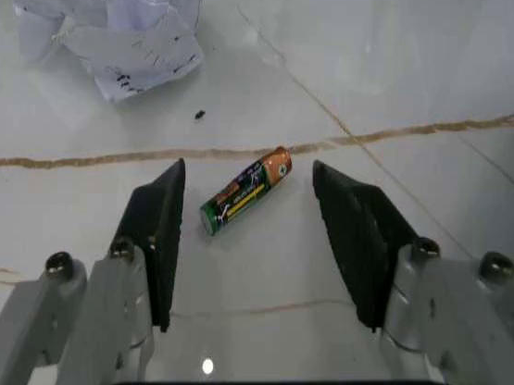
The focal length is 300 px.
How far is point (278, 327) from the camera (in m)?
0.103
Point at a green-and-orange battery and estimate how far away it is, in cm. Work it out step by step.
Location: (246, 203)
Edges: (204, 222), (290, 154)
Apparent size = √((290 - 204)² + (222 - 154)²) = 110 px
Actual size ≈ 4.8 cm
Distance from the camera = focal length · actual size / apparent size = 300 · 4.8 / 110 = 13.1 cm
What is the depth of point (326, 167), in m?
0.127
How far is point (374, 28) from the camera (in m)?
0.210
